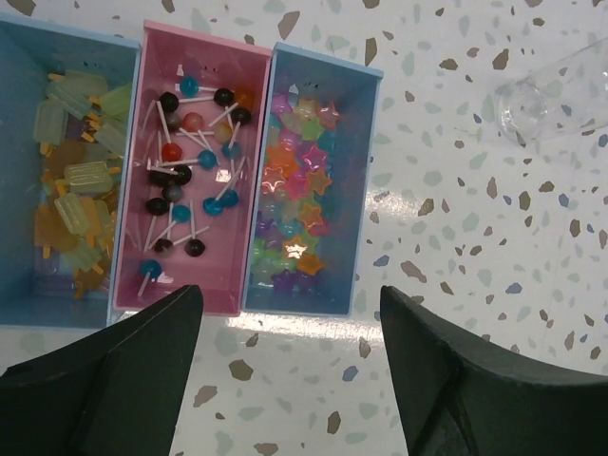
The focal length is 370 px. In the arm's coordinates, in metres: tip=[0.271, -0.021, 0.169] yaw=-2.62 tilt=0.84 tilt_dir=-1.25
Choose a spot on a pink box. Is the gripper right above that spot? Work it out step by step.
Pink box: at (218, 62)
Going straight down, the gripper lands at: (254, 257)
Error right in the image: about -0.029 m
Error up in the image: about 0.133 m
Image right, in the arm's axes = (cos(yaw), sin(yaw)) = (cos(-2.62), sin(-2.62)) = (-0.867, -0.498)
Image up, in the arm's axes = (-sin(yaw), cos(yaw)) = (0.498, -0.867)
Move = error right * image right + error up * image up = -0.029 * (-0.867, -0.498) + 0.133 * (0.498, -0.867) = (0.091, -0.101) m
New position = tip + move = (0.271, -0.021) + (0.091, -0.101) = (0.362, -0.122) m
Length of the move = sqrt(0.091^2 + (-0.101)^2) = 0.136 m
Lined up (within 0.02 m)? 0.136 >= 0.02, so no
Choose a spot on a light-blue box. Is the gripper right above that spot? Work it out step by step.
Light-blue box: at (36, 47)
Going straight down, the gripper lands at: (254, 257)
Error right in the image: about -0.132 m
Error up in the image: about 0.129 m
Image right, in the arm's axes = (cos(yaw), sin(yaw)) = (cos(-2.62), sin(-2.62)) = (-0.867, -0.498)
Image up, in the arm's axes = (-sin(yaw), cos(yaw)) = (0.498, -0.867)
Move = error right * image right + error up * image up = -0.132 * (-0.867, -0.498) + 0.129 * (0.498, -0.867) = (0.179, -0.046) m
New position = tip + move = (0.271, -0.021) + (0.179, -0.046) = (0.450, -0.067) m
Length of the move = sqrt(0.179^2 + (-0.046)^2) = 0.185 m
Lined up (within 0.02 m)? 0.185 >= 0.02, so no
